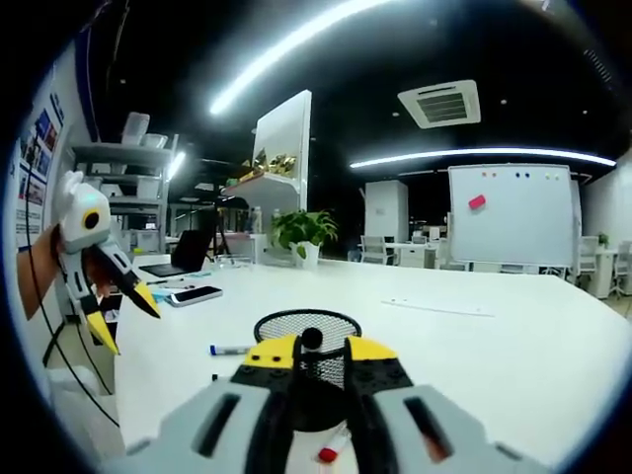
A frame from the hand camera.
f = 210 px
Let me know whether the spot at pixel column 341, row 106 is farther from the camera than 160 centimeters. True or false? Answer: True.
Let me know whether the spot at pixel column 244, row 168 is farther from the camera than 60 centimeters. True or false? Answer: True.
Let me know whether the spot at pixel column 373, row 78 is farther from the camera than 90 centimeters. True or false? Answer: True.
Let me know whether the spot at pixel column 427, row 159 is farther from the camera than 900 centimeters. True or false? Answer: False.
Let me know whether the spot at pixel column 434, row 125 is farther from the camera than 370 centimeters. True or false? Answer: False.
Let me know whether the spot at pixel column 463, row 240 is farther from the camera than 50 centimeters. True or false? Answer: True.
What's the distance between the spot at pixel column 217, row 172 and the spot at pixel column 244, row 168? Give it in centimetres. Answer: They're about 18 centimeters apart.
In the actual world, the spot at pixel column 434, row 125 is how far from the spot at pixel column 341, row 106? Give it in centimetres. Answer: Roughly 137 centimeters in a straight line.
